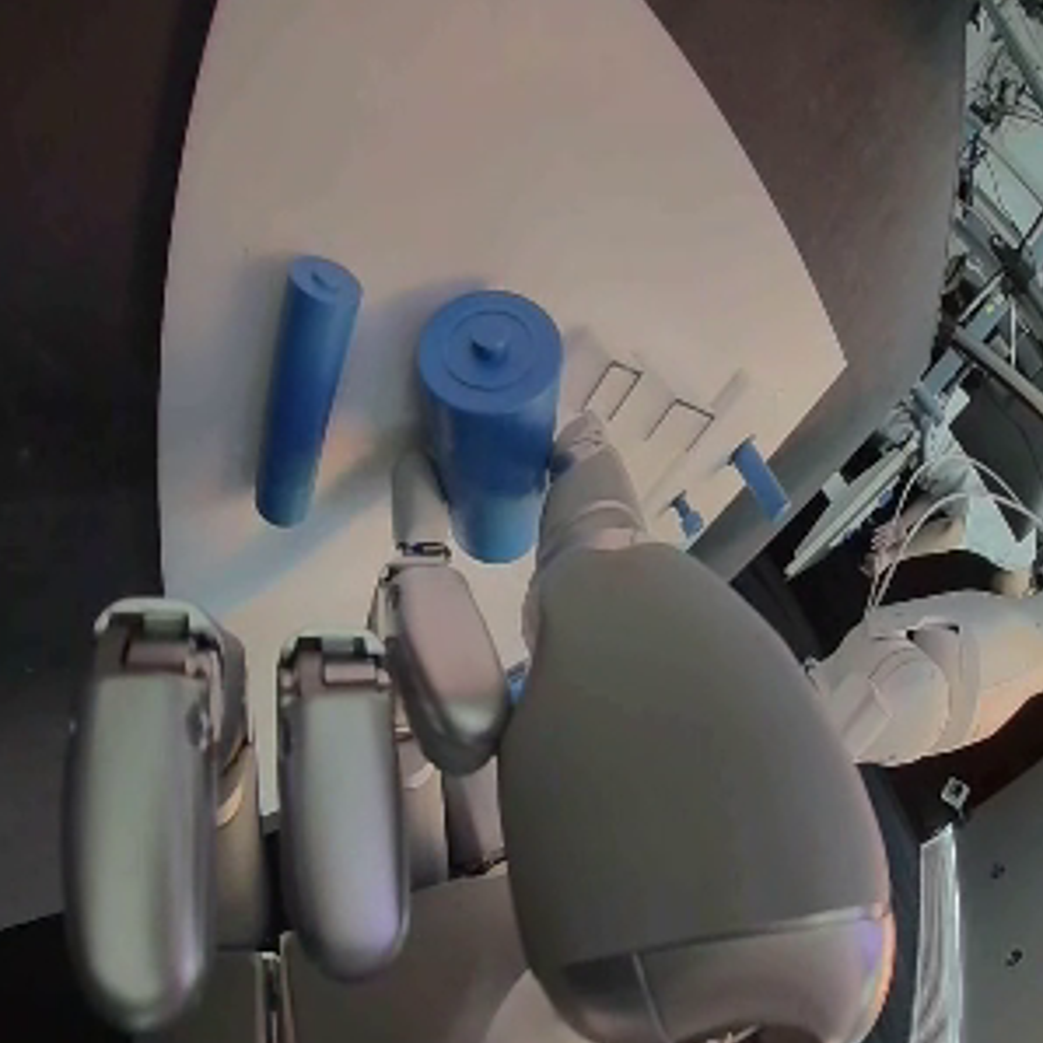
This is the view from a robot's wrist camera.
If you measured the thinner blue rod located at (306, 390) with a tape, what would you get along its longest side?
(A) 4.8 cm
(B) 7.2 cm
(A) 4.8 cm
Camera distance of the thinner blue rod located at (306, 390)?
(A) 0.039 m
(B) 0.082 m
(B) 0.082 m
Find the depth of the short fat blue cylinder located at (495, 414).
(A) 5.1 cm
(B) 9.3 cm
(B) 9.3 cm
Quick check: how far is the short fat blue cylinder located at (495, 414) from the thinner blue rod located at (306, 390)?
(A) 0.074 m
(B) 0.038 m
(B) 0.038 m
